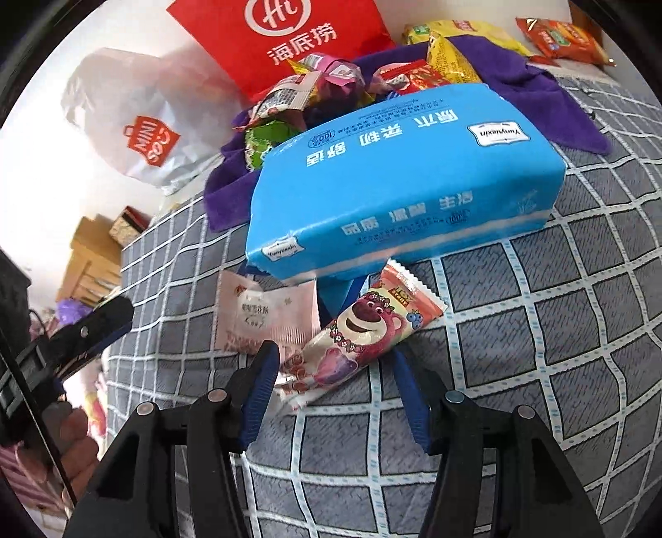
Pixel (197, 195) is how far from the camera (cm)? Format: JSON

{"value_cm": 28.6}

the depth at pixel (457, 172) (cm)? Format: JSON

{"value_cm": 8.4}

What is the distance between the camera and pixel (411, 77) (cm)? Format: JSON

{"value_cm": 14.0}

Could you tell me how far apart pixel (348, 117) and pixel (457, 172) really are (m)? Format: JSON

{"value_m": 0.075}

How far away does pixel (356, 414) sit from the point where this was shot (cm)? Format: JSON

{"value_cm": 11.4}

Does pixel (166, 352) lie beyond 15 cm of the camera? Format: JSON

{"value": true}

